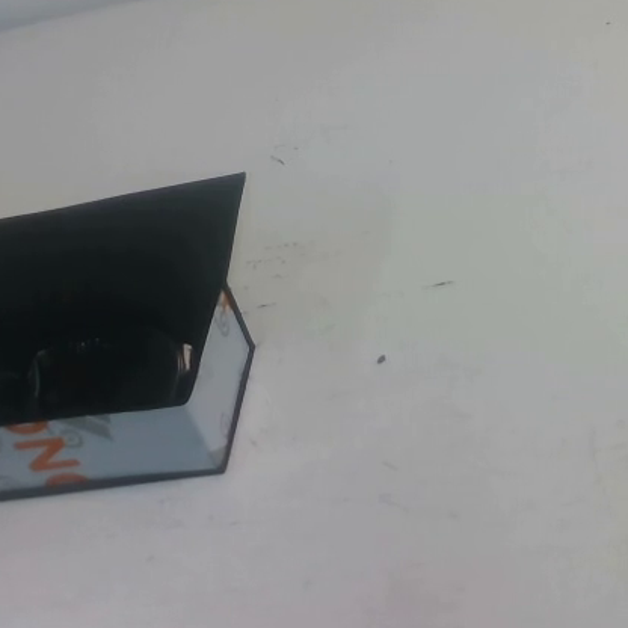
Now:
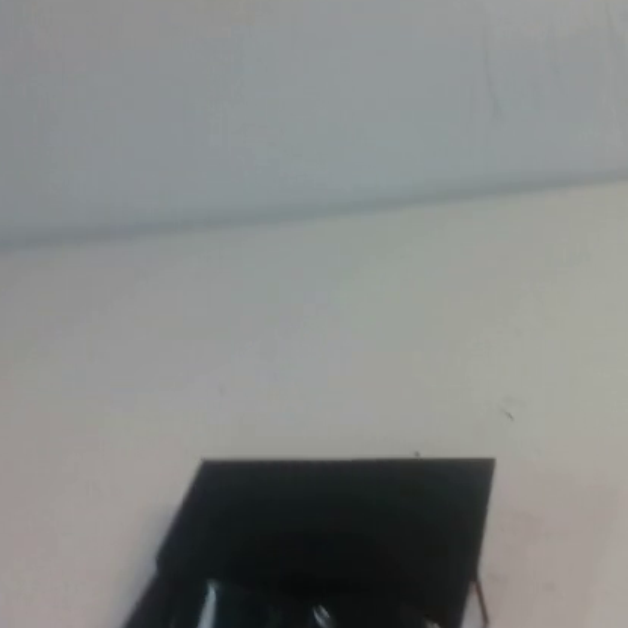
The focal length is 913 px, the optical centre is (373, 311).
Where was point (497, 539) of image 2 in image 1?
[268, 272]
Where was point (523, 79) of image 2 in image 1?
out of view
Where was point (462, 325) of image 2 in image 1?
[233, 90]
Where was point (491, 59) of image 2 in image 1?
out of view
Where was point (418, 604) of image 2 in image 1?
[162, 323]
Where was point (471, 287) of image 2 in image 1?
[243, 55]
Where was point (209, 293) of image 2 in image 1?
out of view
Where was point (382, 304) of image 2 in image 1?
[146, 86]
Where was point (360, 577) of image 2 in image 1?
[94, 310]
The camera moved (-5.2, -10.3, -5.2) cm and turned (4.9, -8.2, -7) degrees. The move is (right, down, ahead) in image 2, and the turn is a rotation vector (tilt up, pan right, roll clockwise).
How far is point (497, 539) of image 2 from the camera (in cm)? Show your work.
Same point in image 1: (268, 272)
Lens distortion: small
Corrected for the turn = (268, 272) rotated by (-4.9, 8.2, 7) degrees = (400, 346)
Shift in y = 346 - 539 = -193 px
Pixels from centre = 346 - 311 = 35 px
Depth = (focal length * move down - pixels from centre * move ahead) / shift = (913 * (-10.3) - 35 * (-5.2)) / (-193) = (-9403.9 - (-182)) / (-193) = -9221.9 / (-193) = 47.8 cm
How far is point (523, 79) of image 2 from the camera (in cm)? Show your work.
Same point in image 1: out of view, so can't triangulate
Depth ~ 70.4 cm
